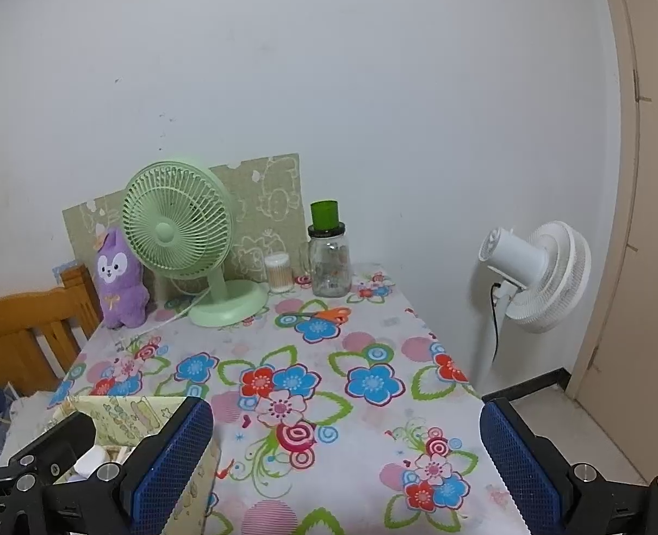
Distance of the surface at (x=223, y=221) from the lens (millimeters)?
514 mm from the camera.
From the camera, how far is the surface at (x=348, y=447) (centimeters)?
It's roughly 34 cm from the lens.
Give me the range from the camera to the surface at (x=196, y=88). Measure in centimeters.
It's about 60 cm away.
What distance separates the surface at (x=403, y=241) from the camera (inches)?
32 in.
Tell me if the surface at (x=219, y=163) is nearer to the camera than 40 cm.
No
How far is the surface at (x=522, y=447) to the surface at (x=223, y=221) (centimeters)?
Looks like 51 cm.
